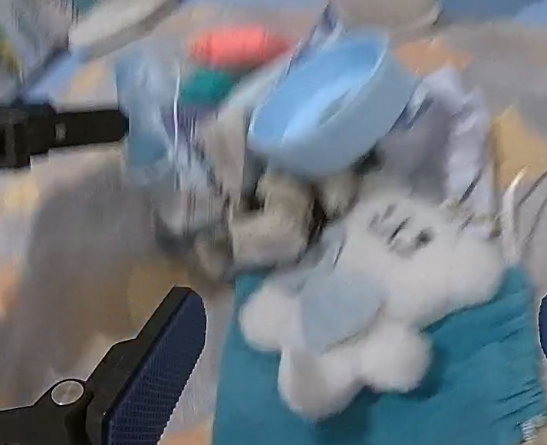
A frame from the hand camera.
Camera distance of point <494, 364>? about 5.6 in
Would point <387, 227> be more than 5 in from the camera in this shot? yes
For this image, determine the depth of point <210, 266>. about 8.8 in
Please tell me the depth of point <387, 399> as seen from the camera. about 6.2 in
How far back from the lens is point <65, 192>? about 13.0 in
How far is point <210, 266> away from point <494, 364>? about 5.3 in
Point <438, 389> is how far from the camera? about 5.9 in
